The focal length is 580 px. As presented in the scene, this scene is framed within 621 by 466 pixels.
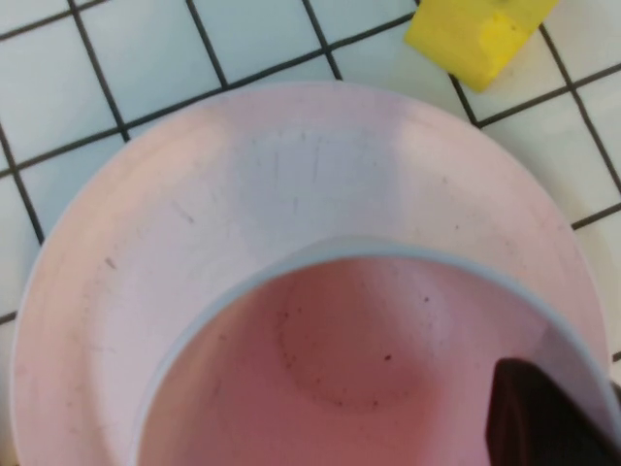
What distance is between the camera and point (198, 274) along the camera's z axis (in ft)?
0.69

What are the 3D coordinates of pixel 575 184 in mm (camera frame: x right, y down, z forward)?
(101, -20, 219)

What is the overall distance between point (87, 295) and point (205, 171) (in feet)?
0.20

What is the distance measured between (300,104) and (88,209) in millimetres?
82

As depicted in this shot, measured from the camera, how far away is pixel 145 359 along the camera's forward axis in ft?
0.68

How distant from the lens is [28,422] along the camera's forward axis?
0.631 ft

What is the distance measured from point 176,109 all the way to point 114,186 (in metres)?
0.04

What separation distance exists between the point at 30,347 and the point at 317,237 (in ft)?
0.34

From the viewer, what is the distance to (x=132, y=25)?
21.8 cm

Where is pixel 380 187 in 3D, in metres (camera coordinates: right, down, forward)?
(0.028, -0.019, 0.212)

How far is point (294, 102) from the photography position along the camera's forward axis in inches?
8.10

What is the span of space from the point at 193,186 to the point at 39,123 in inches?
2.37

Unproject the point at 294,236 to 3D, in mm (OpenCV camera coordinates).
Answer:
(-3, -1, 211)

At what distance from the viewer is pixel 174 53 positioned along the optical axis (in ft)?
0.71

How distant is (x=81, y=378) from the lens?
0.659 ft

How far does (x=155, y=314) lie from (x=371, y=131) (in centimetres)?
10.0

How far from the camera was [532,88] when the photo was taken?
8.71 inches

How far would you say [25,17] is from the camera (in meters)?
0.22
